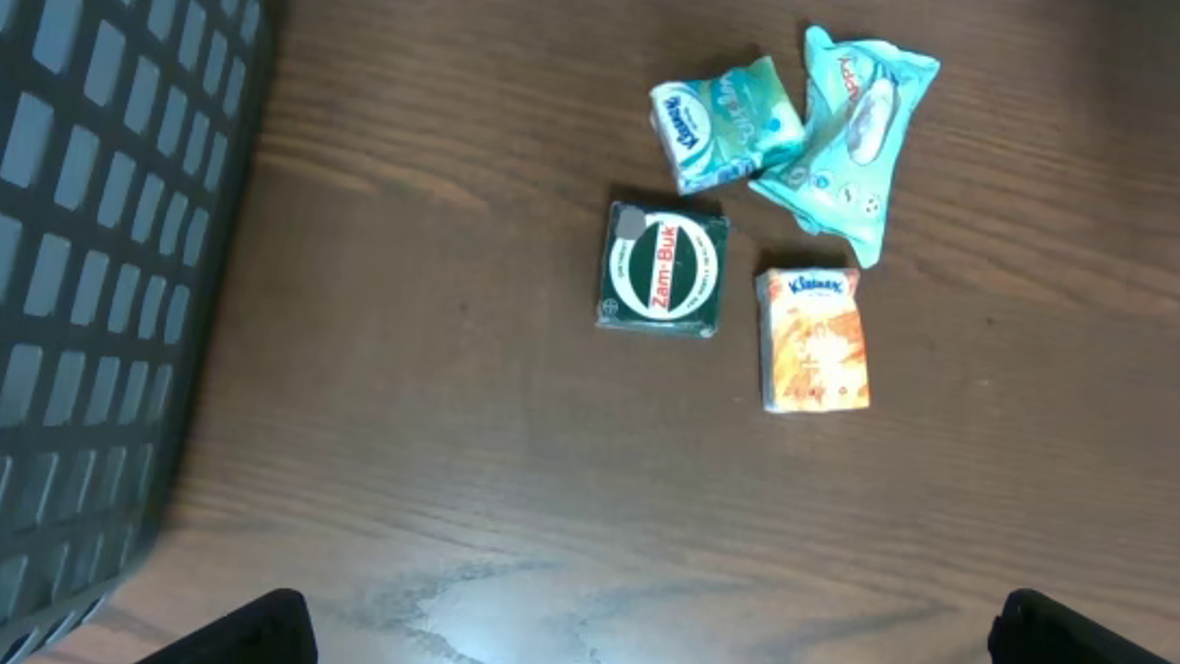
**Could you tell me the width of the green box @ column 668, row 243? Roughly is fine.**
0.06 m

